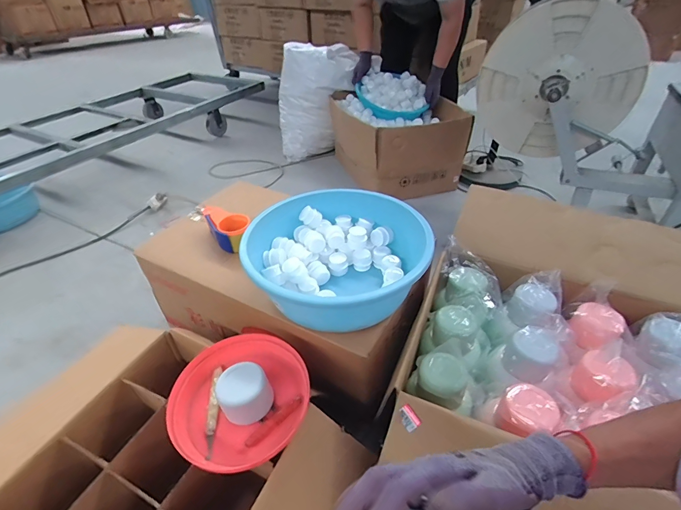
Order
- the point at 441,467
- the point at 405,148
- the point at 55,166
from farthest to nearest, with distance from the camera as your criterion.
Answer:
the point at 55,166
the point at 405,148
the point at 441,467

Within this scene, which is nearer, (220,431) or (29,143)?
(220,431)

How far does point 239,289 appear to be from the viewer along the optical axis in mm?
786

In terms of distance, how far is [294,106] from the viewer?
74.23 inches

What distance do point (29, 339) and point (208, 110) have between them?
1.568 m

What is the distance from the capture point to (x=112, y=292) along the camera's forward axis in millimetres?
1202

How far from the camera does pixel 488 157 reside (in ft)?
5.447

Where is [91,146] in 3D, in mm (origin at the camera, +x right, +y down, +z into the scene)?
(-1229, -537, 1792)

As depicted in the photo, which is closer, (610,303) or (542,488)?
(542,488)

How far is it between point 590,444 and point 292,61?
1911 mm

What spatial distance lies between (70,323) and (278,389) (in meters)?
0.867

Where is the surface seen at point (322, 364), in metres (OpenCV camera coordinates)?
(-0.037, 0.228, 0.754)

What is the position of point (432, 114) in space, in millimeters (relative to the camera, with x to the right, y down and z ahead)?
(443, -675, 1747)

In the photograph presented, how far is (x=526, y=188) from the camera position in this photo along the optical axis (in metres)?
1.615

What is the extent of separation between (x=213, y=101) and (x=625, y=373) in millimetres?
2323

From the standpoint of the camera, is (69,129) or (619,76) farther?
(69,129)

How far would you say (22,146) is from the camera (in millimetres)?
1826

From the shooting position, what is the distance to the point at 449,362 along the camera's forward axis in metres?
0.636

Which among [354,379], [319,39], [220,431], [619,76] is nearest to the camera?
[220,431]

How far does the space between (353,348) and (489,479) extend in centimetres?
41.9

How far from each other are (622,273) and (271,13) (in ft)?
8.539

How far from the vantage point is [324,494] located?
0.580m

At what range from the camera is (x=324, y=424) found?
2.061 feet
